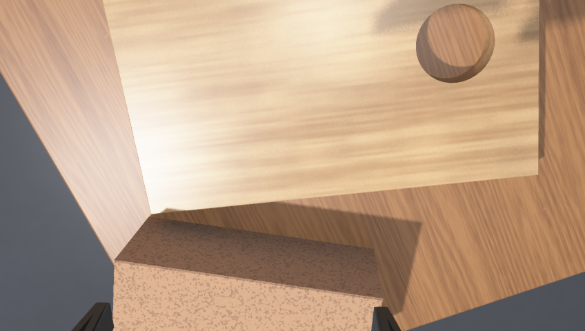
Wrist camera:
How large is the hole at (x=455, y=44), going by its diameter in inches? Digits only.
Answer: 1.5
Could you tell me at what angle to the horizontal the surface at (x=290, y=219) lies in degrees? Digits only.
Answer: 0
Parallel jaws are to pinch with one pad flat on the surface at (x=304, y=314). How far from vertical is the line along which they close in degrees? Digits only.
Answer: 0
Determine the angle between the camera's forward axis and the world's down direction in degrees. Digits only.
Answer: 18
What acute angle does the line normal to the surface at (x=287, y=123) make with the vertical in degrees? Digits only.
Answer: 0
